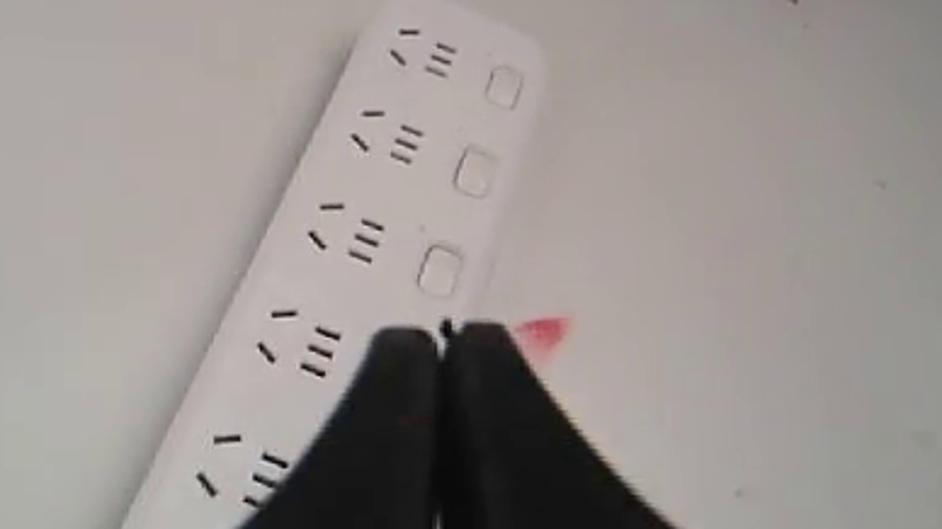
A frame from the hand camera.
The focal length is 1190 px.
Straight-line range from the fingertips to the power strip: 29 cm.
